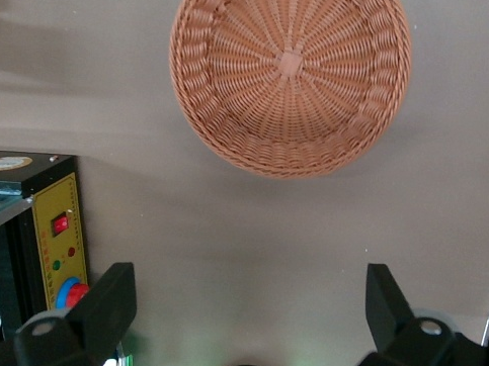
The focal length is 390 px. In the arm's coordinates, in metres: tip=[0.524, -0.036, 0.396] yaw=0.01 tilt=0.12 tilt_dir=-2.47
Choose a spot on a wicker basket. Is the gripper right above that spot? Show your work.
Wicker basket: pixel (291, 42)
Going straight down, the gripper lands at: (298, 116)
Error right in the image ≈ -0.009 m
Error up in the image ≈ 0.097 m
Image right, in the arm's axes = (cos(yaw), sin(yaw)) = (cos(0.01), sin(0.01)) = (1.000, 0.010)
Image up, in the arm's axes = (-sin(yaw), cos(yaw)) = (-0.010, 1.000)
Move = error right × image right + error up × image up = -0.009 × (1.000, 0.010) + 0.097 × (-0.010, 1.000) = (-0.010, 0.097) m
Target = tip + move = (0.524, -0.036) + (-0.010, 0.097) = (0.514, 0.061) m
Distance to move = √((-0.010)² + 0.097²) = 0.098 m
Lined up (within 0.02 m)? 0.098 ≥ 0.02, so no
